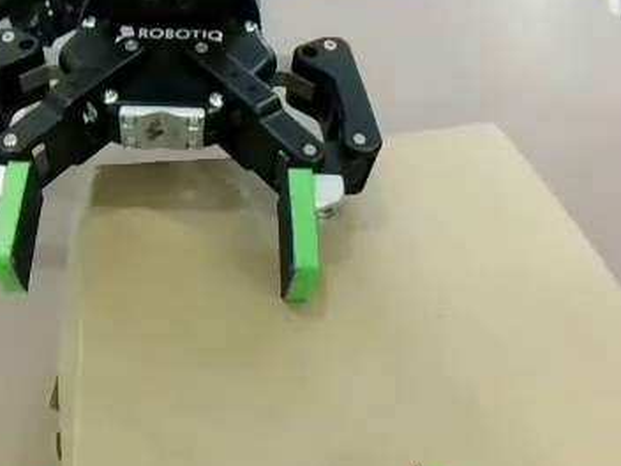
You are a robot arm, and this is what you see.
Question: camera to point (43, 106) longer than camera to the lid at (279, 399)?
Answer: yep

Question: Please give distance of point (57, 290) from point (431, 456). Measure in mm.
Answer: 258mm

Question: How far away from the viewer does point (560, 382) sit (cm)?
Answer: 17.3cm

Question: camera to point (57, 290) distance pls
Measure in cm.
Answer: 34.3cm

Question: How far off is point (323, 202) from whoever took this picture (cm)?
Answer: 21.1cm

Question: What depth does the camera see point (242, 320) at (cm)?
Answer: 19.3cm

